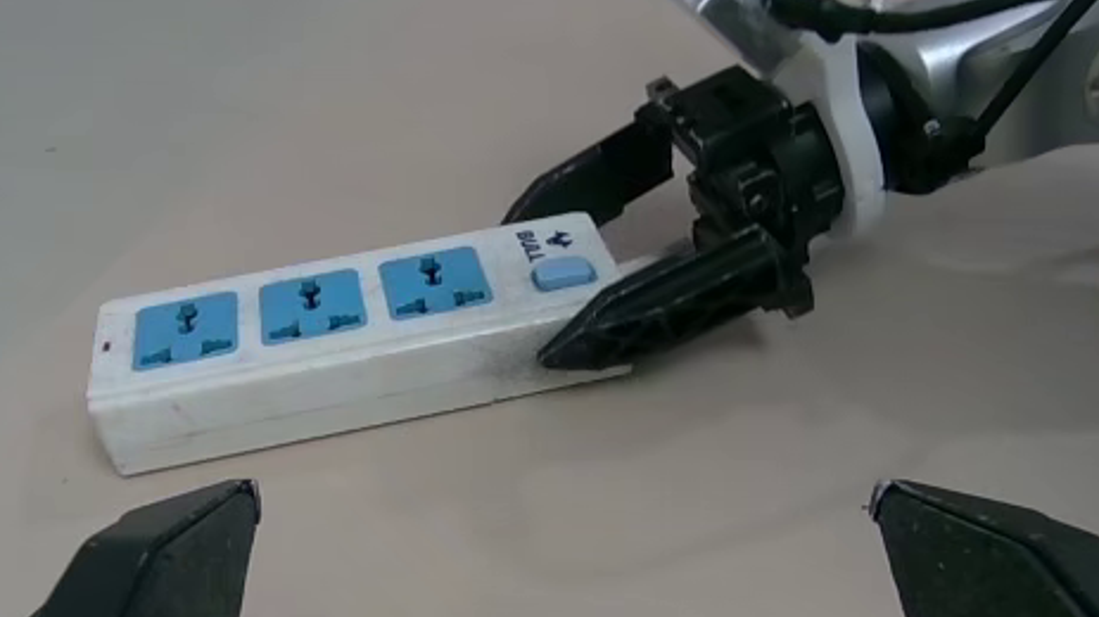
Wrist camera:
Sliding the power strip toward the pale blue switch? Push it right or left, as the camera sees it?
Right
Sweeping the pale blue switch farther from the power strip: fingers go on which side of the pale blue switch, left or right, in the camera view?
Left
